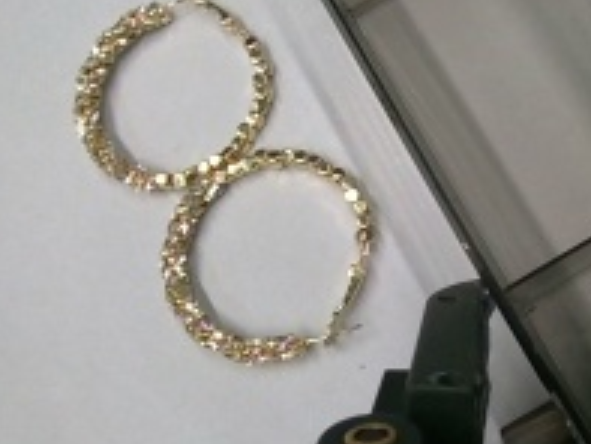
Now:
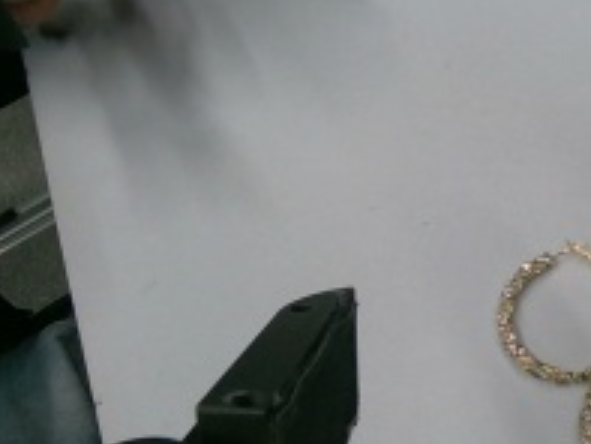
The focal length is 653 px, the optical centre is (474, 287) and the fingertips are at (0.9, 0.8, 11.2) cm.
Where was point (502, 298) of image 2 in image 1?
[91, 66]
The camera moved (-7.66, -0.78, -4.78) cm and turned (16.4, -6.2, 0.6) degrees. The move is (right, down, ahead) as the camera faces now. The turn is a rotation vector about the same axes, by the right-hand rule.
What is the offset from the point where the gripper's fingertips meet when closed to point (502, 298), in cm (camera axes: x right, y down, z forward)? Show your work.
Match in image 1: (91, 66)
Lens distortion: small
With the camera's turn undone = (91, 66) rotated by (-16.4, 6.2, -0.6) degrees = (196, 270)
Parallax in x = 196 - 502 = -306 px
Pixels from centre = 196 - 474 = -278 px
Depth = (focal length * move right - pixels from centre * move ahead) / parallax = (653 * (-7.66) - (-278) * (-4.78)) / (-306) = (-5001.98 - 1328.84) / (-306) = -6330.82 / (-306) = 20.7 cm
Right of the camera = (x - centre x) * depth / focal length = (502 - 474) * 20.7 / 653 = 0.9 cm
Down from the camera = (y - centre y) * depth / focal length = (298 - 287) * 20.7 / 653 = 0.3 cm
Offset = (right, down, depth) - fingertips = (0.9, 0.3, 20.7) - (0.9, 0.8, 11.2) = (0.0, -0.5, 9.5) cm
If I closed now, would that point be between the fingertips? no
